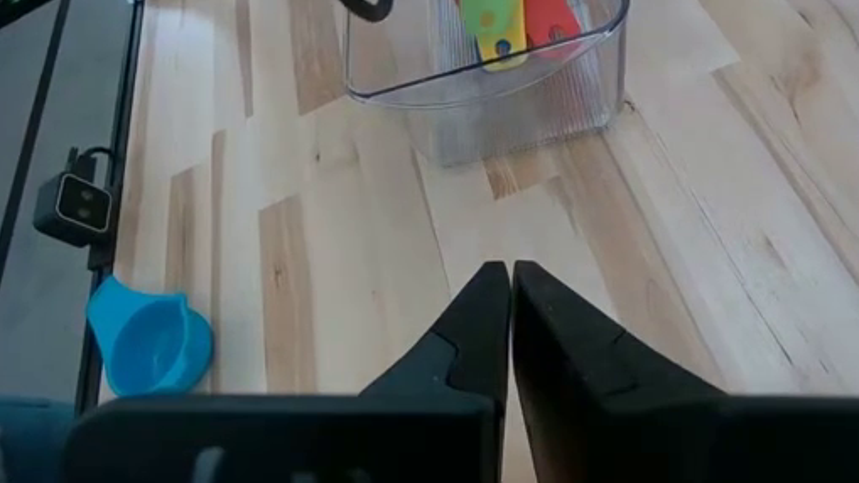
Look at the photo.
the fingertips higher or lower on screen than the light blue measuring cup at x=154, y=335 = Higher.
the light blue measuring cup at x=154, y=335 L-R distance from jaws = Left: 22 cm.
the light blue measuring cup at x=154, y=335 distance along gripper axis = 22 cm.
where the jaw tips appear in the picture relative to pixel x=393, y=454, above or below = Above.
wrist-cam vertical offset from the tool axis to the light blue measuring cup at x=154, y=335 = Down: 17 cm.
